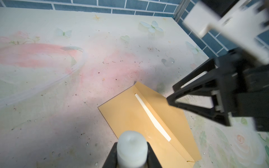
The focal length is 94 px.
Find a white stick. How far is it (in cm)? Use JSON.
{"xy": [131, 136], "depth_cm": 7.1}
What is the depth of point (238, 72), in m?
0.105
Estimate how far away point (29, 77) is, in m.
0.203
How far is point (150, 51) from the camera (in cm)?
36.1
